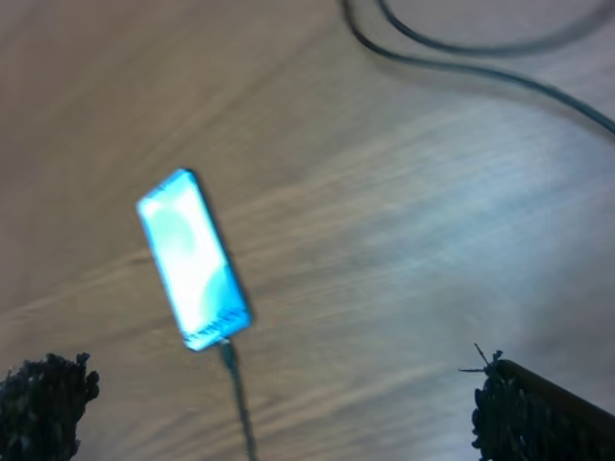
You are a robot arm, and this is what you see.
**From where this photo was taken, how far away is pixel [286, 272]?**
Approximately 34.3 centimeters

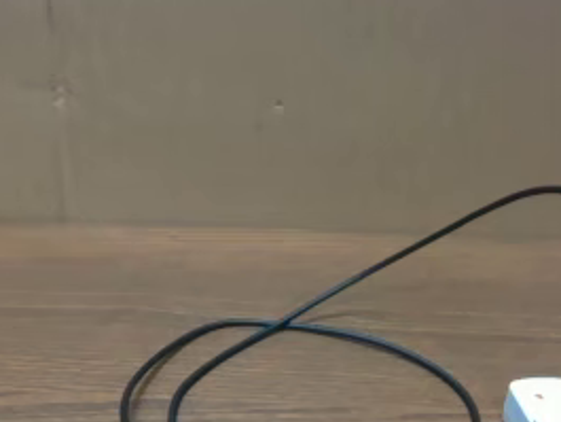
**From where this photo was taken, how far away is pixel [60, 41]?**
Approximately 57.0 centimeters

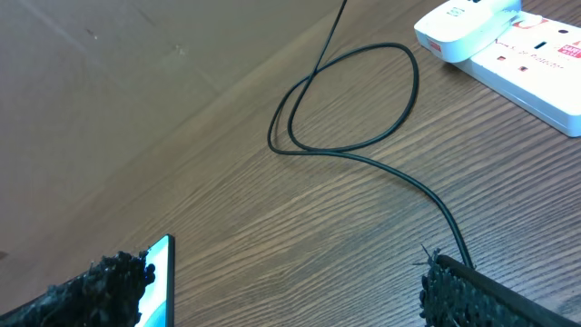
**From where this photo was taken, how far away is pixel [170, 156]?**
Approximately 57.7 centimeters

